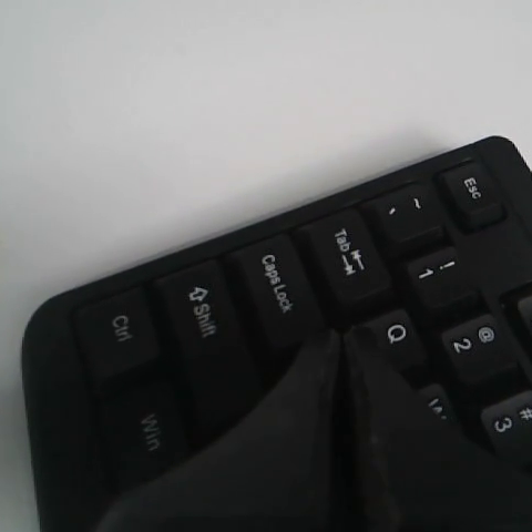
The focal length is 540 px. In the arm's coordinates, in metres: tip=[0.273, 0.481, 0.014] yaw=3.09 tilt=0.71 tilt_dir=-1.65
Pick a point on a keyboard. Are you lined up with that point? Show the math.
Keyboard: pixel (202, 320)
Going straight down, the gripper lands at: (335, 405)
Gap right in the picture ≈ -0.033 m
Gap up in the picture ≈ 0.018 m
Picture right, in the arm's axes = (cos(yaw), sin(yaw)) = (cos(3.09), sin(3.09)) = (-0.999, 0.052)
Picture up, in the arm's axes = (-sin(yaw), cos(yaw)) = (-0.052, -0.999)
Move = gap right × picture right + gap up × picture up = -0.033 × (-0.999, 0.052) + 0.018 × (-0.052, -0.999) = (0.032, -0.020) m
Goal = tip + move = (0.273, 0.481) + (0.032, -0.020) = (0.305, 0.461) m
Distance to move = √(0.032² + (-0.020)²) = 0.038 m
Lined up (within 0.02 m)? 0.038 ≥ 0.02, so no
